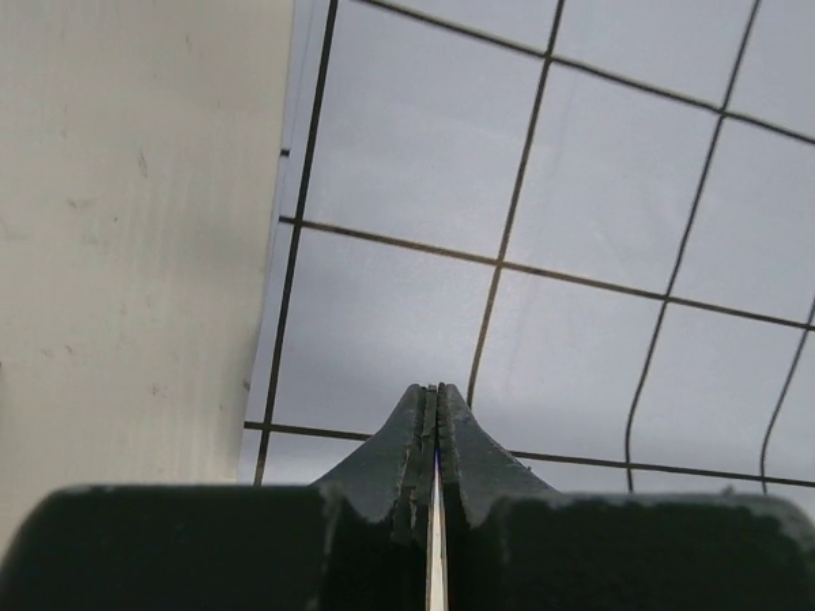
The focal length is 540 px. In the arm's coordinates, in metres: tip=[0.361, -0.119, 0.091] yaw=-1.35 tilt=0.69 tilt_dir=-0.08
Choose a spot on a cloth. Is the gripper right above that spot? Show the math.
Cloth: pixel (388, 327)
Going straight down, the gripper lands at: (395, 334)
Error right in the image: about -0.002 m
Error up in the image: about 0.004 m
Image right, in the arm's axes = (cos(yaw), sin(yaw)) = (cos(-1.35), sin(-1.35)) = (0.219, -0.976)
Image up, in the arm's axes = (-sin(yaw), cos(yaw)) = (0.976, 0.219)
Move = error right * image right + error up * image up = -0.002 * (0.219, -0.976) + 0.004 * (0.976, 0.219) = (0.003, 0.003) m
New position = tip + move = (0.361, -0.119) + (0.003, 0.003) = (0.364, -0.116) m
Length of the move = sqrt(0.003^2 + 0.003^2) = 0.004 m
Lined up (within 0.02 m)? 0.004 < 0.02, so yes
